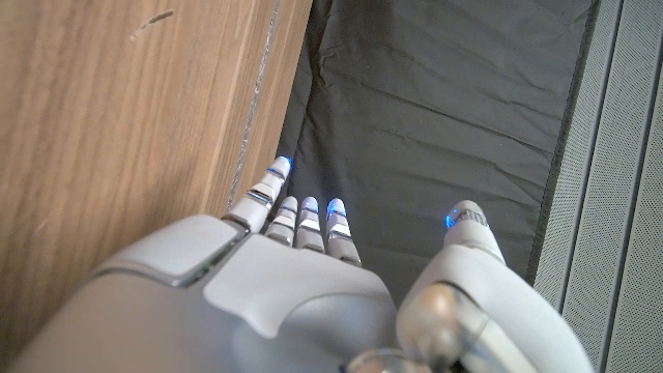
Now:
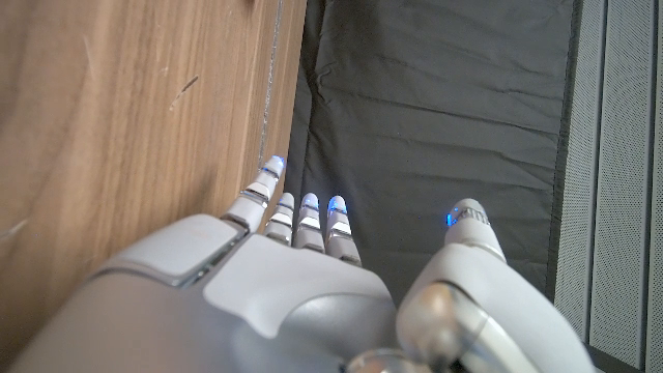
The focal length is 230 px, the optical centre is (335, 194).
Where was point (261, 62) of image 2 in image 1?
[258, 24]
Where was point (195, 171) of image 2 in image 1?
[161, 122]
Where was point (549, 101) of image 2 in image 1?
[549, 118]
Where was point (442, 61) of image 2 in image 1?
[450, 62]
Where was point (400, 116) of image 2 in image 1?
[400, 112]
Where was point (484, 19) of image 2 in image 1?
[496, 25]
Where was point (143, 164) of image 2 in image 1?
[86, 94]
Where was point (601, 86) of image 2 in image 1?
[599, 114]
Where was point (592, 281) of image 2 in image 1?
[563, 301]
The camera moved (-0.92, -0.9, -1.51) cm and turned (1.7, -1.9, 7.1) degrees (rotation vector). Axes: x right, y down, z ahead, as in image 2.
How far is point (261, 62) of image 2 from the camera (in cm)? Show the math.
In image 1: (258, 24)
Lens distortion: small, but non-square pixels can throw off triangulation
Depth ~ 29.9 cm
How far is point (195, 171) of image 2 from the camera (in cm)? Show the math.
In image 1: (161, 122)
Lens distortion: small
With the camera's turn undone = (161, 122) rotated by (-1.7, 1.9, -7.1) degrees = (167, 152)
Shift in x = 167 - 195 = -28 px
Pixels from centre = 167 - 335 = -168 px
Depth = (focal length * move right - pixels from centre * move ahead) / shift = (230 * (-0.92) - (-168) * (-1.51)) / (-28) = (-211.6 - 253.68) / (-28) = -465.28 / (-28) = 16.6 cm
